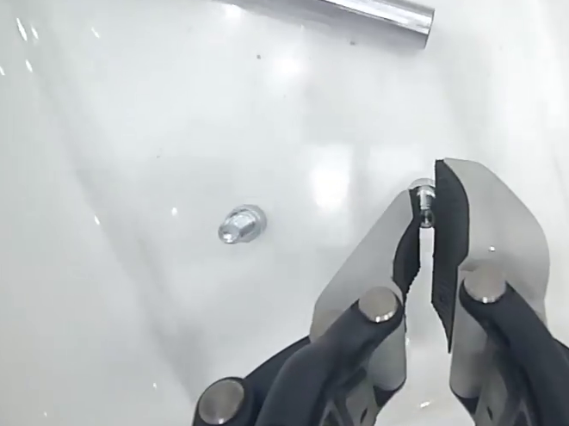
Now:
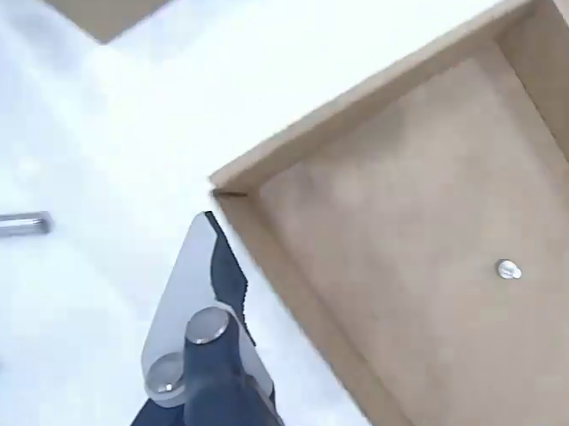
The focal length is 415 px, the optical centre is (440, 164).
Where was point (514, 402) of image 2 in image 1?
out of view
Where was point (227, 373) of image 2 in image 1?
on the gripper
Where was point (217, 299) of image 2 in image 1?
on the gripper
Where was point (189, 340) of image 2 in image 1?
on the gripper
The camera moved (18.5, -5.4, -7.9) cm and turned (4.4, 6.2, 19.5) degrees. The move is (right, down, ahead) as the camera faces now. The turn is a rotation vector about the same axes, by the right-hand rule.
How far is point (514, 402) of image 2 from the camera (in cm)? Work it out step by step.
In image 1: out of view, so can't triangulate
Depth by eye ≈ 29.9 cm
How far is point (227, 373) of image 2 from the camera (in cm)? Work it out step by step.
In image 1: it moves with the camera, so can't triangulate
Depth by eye ≈ 7.1 cm
